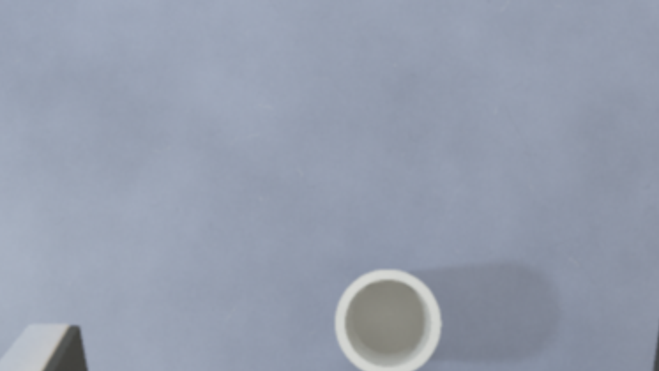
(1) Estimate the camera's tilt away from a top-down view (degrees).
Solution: 7
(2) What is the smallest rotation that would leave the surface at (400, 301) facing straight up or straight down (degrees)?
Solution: 0
